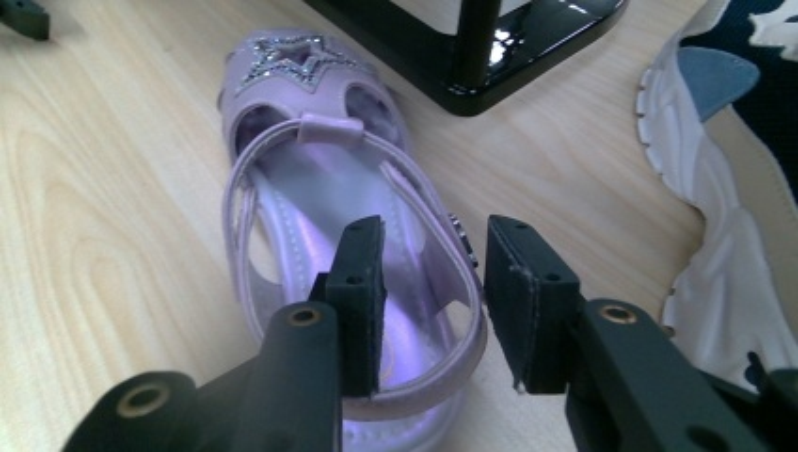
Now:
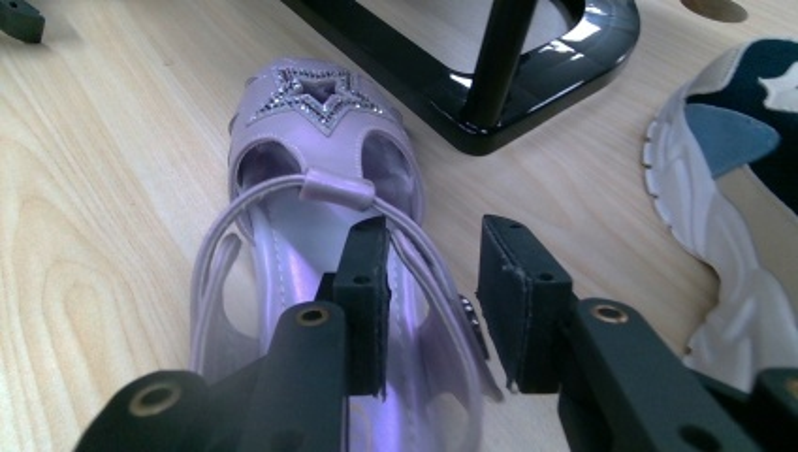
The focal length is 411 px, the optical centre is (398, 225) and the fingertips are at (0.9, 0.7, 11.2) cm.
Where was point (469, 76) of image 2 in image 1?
[454, 36]
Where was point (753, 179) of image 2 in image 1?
[736, 119]
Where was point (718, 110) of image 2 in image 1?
[705, 51]
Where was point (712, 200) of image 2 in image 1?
[700, 143]
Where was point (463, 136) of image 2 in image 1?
[452, 98]
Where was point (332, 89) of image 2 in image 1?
[308, 51]
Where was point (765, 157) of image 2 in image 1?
[745, 95]
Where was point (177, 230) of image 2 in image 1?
[185, 205]
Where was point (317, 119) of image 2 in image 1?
[299, 79]
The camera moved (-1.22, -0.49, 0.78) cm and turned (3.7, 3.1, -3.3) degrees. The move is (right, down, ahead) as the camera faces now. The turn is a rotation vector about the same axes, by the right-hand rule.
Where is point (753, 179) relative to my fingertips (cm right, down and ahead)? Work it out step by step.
Same point in image 1: (736, 119)
Lens distortion: small
Without the rotation = (736, 119) rotated by (-3.7, -3.1, 3.3) degrees = (701, 168)
Parallax in x = 701 - 753 = -52 px
Pixels from centre = 701 - 398 = 303 px
Depth = (focal length × move right - pixels from centre × move ahead) / parallax = (411 × (-1.22) - 303 × 0.78) / (-52) = (-501.42 - 236.34) / (-52) = -737.76 / (-52) = 14.2 cm
Right of the camera = (x - centre x) × depth / focal length = (753 - 398) × 14.2 / 411 = 12.3 cm
Down from the camera = (y - centre y) × depth / focal length = (179 - 225) × 14.2 / 411 = -1.6 cm
From the fingertips = (right, down, depth) - fingertips = (12.3, -1.6, 14.2) - (0.9, 0.7, 11.2) = (11.4, -2.3, 3.0) cm
If I closed now, would that point be between the fingertips? no
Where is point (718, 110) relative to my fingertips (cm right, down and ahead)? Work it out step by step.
Same point in image 1: (705, 51)
Lens distortion: small
Without the rotation = (705, 51) rotated by (-3.7, -3.1, 3.3) degrees = (673, 103)
Parallax in x = 673 - 718 = -45 px
Pixels from centre = 673 - 398 = 275 px
Depth = (focal length × move right - pixels from centre × move ahead) / parallax = (411 × (-1.22) - 275 × 0.78) / (-45) = (-501.42 - 214.5) / (-45) = -715.92 / (-45) = 15.9 cm
Right of the camera = (x - centre x) × depth / focal length = (718 - 398) × 15.9 / 411 = 12.4 cm
Down from the camera = (y - centre y) × depth / focal length = (110 - 225) × 15.9 / 411 = -4.4 cm
From the fingertips = (right, down, depth) - fingertips = (12.4, -4.4, 15.9) - (0.9, 0.7, 11.2) = (11.5, -5.1, 4.7) cm
If I closed now, would that point be between the fingertips? no
